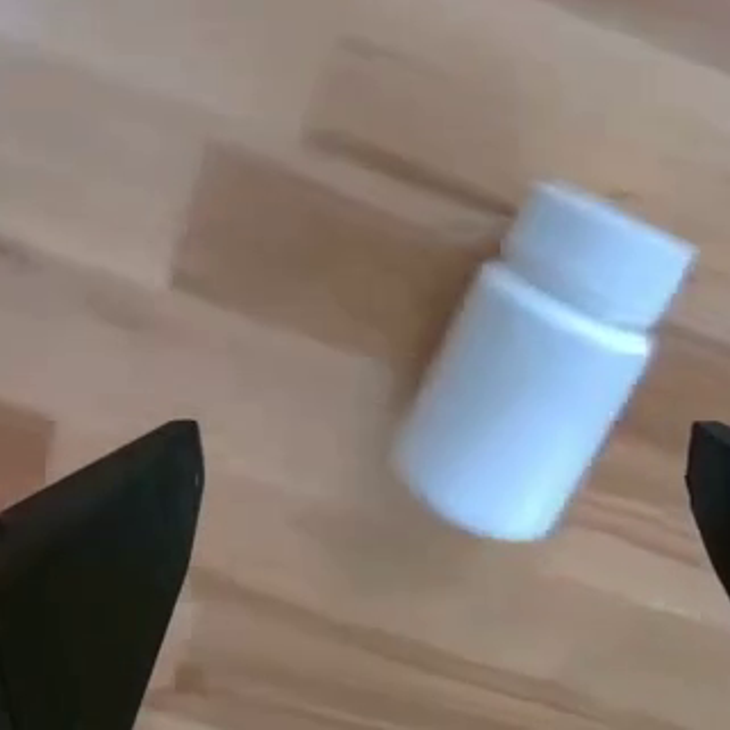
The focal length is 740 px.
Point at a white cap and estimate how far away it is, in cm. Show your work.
Location: (608, 262)
Edge pixels: (518, 217), (672, 296)
Span in pixels = √((672 - 518)² + (296 - 217)²) = 173 px
Real span ≈ 3.4 cm
Distance from the camera = focal length · real span / span in pixels = 740 · 3.4 / 173 = 14.5 cm
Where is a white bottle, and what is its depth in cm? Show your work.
Location: (537, 369)
Edge pixels: (457, 524), (617, 211)
Span in pixels = √((617 - 457)² + (524 - 211)²) = 352 px
Real span ≈ 7.1 cm
Distance from the camera = focal length · real span / span in pixels = 740 · 7.1 / 352 = 14.9 cm
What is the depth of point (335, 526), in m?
0.202
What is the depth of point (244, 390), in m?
0.190
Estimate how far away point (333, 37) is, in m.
0.163
